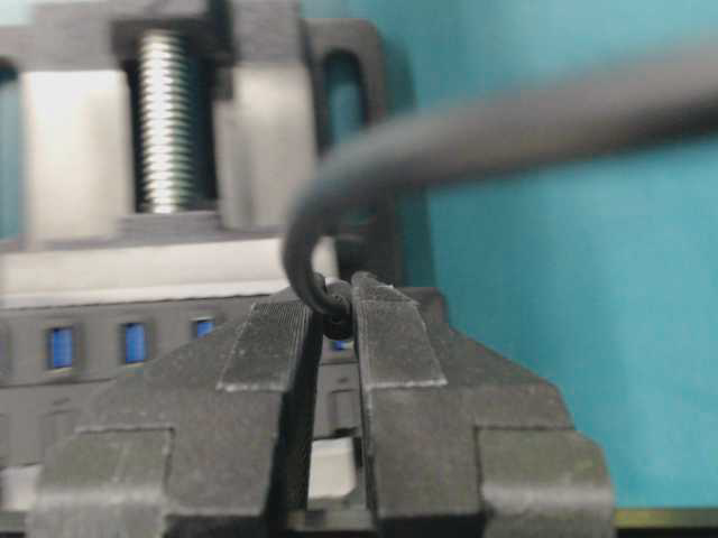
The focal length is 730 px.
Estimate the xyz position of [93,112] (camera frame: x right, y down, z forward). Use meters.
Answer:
(-0.090, -0.057, 0.251)

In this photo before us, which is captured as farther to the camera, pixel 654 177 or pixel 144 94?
pixel 654 177

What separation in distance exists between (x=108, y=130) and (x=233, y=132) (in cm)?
4.3

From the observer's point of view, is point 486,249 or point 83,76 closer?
point 83,76

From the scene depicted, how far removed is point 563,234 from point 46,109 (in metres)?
0.20

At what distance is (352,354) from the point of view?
22.2cm

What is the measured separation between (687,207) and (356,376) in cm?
17.0

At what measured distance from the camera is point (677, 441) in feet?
0.95

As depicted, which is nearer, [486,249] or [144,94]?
[144,94]

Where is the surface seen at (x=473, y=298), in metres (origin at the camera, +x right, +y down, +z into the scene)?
(0.047, 0.008, 0.288)

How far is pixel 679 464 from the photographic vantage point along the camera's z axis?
0.29 metres

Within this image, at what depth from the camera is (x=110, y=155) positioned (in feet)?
0.82

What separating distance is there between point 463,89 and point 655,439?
0.16 metres

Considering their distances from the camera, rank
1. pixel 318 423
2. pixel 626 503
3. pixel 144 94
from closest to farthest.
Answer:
1. pixel 318 423
2. pixel 144 94
3. pixel 626 503

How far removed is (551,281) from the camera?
292 millimetres

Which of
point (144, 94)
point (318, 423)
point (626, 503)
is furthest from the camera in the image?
point (626, 503)

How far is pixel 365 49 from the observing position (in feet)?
0.94

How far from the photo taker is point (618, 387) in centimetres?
28.9

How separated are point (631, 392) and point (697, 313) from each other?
0.144ft

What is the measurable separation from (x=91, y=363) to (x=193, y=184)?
6.9cm

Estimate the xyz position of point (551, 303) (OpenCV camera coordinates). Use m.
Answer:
(0.079, 0.010, 0.291)

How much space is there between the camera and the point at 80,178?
0.813 ft

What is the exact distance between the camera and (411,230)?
289 mm
